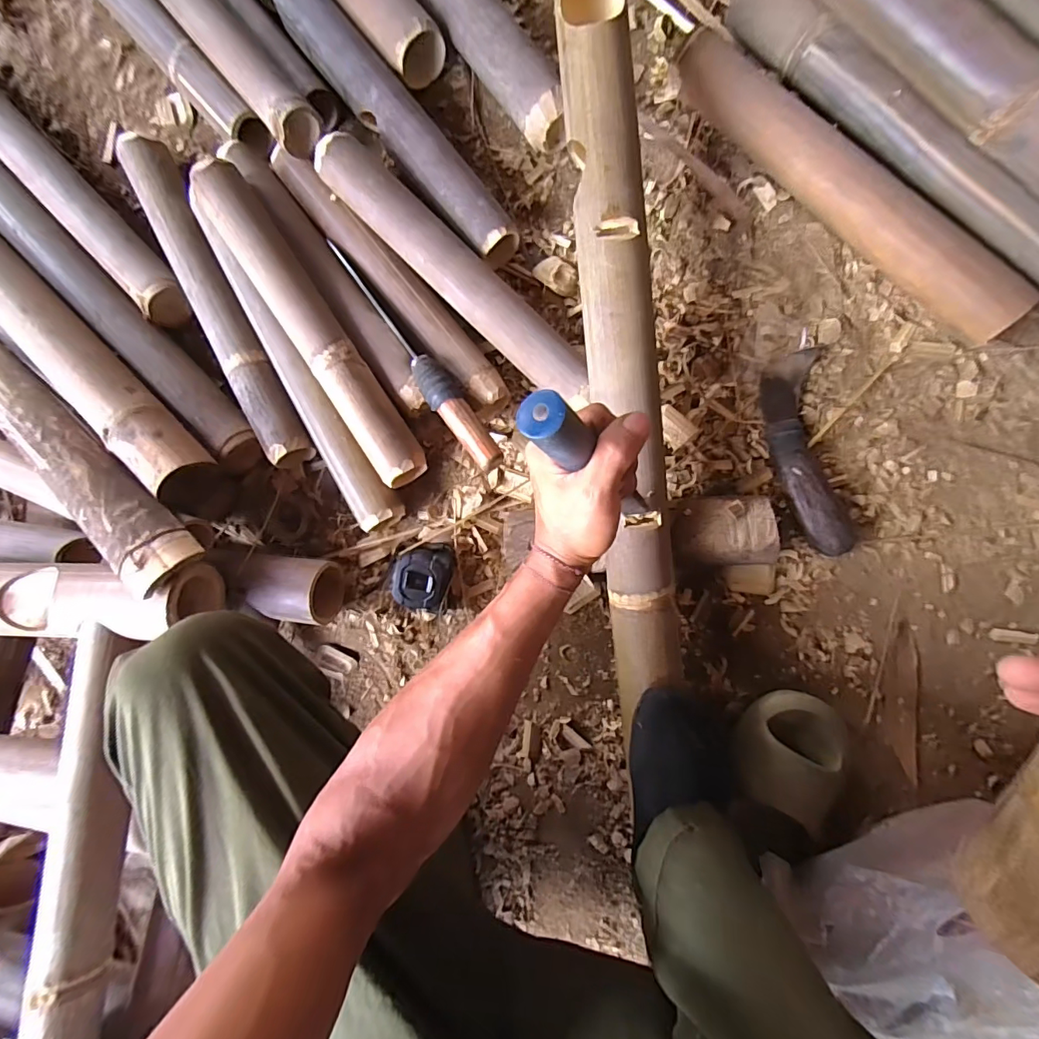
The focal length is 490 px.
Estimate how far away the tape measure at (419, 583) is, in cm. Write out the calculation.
Edges: (428, 544), (428, 613)
Real size ≈ 7.9 cm
Size in pixels = 613 - 544 = 69 px
Distance from the camera = focal length · real size / size in pixels = 490 · 7.9 / 69 = 56.1 cm
